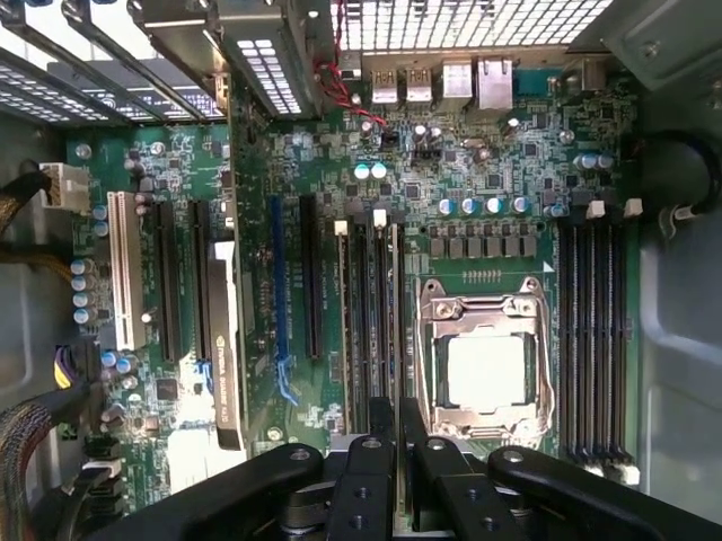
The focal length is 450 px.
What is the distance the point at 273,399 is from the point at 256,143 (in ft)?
0.466

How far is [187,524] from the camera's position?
7.5cm

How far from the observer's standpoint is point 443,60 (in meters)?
0.216

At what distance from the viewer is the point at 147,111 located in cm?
22.6

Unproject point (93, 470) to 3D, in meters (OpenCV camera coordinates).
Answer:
(-0.152, 0.111, 0.250)

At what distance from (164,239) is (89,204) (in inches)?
1.94

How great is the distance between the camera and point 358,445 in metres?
0.109

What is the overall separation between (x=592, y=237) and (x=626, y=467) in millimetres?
129

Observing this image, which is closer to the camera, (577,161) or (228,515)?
(228,515)

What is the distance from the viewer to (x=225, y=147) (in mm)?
248

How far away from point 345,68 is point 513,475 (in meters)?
0.194

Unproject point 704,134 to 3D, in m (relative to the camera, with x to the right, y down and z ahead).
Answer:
(0.158, -0.065, 0.201)

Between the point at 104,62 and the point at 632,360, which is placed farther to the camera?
the point at 632,360

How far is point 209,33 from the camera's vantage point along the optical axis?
14.6 centimetres

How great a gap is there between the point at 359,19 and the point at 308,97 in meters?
0.047

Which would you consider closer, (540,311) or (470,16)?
(470,16)

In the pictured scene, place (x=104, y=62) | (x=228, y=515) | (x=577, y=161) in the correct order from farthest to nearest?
(x=577, y=161) → (x=104, y=62) → (x=228, y=515)

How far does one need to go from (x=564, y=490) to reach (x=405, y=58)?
196mm

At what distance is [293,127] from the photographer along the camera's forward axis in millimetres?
248

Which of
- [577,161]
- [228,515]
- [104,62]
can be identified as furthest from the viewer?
[577,161]

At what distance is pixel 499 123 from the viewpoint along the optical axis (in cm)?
24.7

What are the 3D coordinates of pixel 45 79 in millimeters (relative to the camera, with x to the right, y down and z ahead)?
(-129, -81, 180)

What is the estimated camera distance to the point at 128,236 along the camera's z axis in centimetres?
23.7
